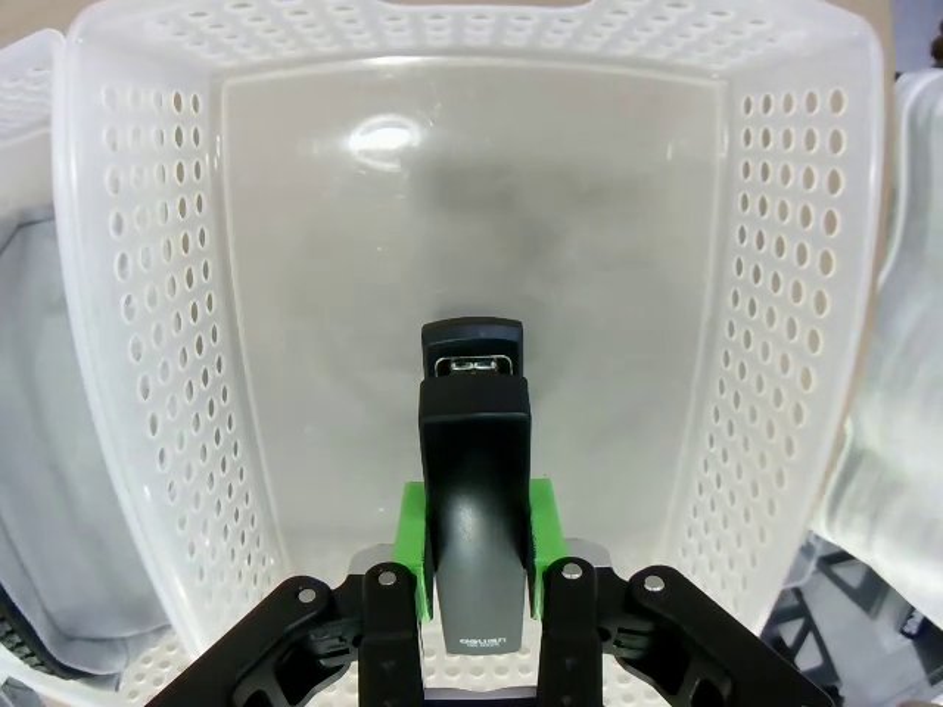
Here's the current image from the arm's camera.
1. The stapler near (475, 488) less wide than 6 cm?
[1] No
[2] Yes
2
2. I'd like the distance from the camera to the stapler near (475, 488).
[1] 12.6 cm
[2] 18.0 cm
1
